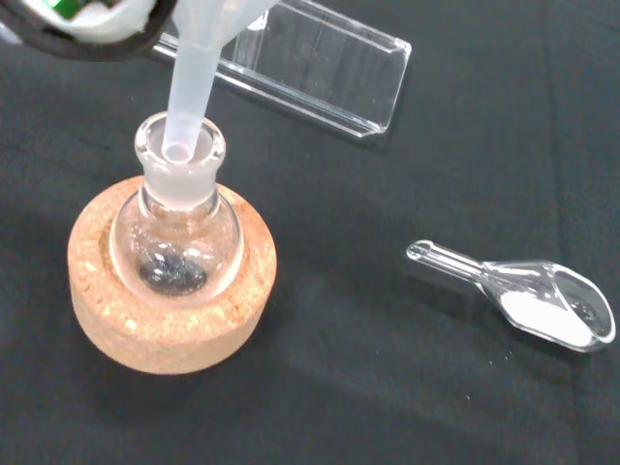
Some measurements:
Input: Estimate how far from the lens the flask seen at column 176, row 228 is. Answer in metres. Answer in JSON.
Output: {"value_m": 0.207}
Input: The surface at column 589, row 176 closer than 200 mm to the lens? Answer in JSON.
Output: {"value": false}
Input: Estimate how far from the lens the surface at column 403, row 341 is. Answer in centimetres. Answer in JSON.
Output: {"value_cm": 27.0}
